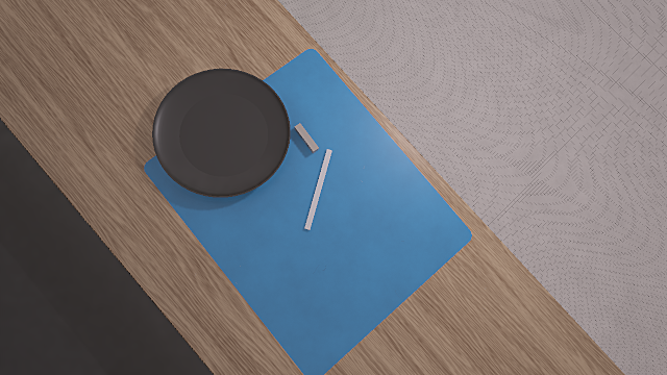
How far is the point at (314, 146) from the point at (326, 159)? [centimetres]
3.5 cm

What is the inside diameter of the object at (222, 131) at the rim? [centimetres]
24.3 cm

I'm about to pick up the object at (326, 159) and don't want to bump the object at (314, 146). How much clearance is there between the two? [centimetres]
1.6 cm

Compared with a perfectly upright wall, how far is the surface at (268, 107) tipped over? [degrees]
68°

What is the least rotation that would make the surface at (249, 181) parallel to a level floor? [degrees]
26°

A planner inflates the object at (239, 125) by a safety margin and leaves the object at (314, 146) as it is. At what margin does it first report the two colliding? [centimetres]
1.2 cm

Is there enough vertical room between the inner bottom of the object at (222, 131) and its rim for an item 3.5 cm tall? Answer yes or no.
no

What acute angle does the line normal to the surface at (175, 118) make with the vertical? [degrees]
21°

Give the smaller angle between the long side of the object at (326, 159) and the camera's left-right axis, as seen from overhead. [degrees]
75°

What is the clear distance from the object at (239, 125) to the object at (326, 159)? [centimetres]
7.2 cm

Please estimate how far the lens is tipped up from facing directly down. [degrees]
13°

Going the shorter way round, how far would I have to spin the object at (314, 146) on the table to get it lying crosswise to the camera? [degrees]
53°

